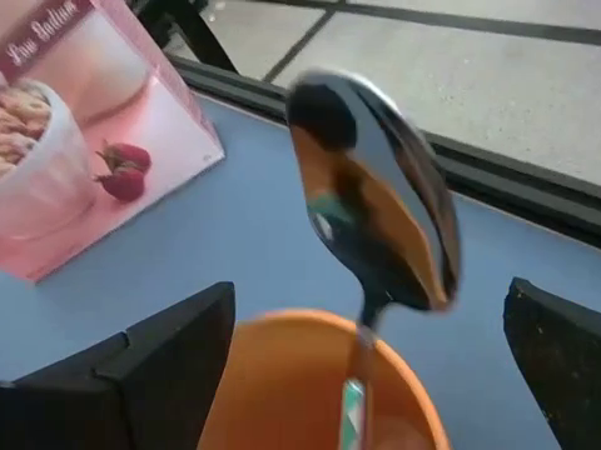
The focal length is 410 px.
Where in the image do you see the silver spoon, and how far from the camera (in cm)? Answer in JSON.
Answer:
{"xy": [377, 188], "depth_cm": 6.7}

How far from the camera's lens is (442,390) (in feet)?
0.591

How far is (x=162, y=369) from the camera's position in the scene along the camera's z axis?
0.232 ft

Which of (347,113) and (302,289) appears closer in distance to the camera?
(347,113)

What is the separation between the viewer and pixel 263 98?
1.046 ft

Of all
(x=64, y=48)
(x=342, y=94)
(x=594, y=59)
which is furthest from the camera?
(x=594, y=59)

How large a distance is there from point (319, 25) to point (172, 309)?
6.756 feet

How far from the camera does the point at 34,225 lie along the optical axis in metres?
0.295

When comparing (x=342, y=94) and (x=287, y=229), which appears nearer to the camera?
(x=342, y=94)

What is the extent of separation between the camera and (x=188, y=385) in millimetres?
81

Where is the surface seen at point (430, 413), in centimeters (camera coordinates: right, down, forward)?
(2.7, 3.9, 8.1)

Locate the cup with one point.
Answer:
(326,388)

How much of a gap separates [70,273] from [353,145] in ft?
1.071

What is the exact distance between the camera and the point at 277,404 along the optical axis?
0.443ft

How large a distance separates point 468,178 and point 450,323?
78 millimetres

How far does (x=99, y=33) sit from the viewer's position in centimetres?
23.2

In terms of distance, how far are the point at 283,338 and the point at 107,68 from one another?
0.689 feet

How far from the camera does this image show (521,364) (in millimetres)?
92

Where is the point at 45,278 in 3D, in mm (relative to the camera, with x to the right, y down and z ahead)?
(-204, 43, 336)
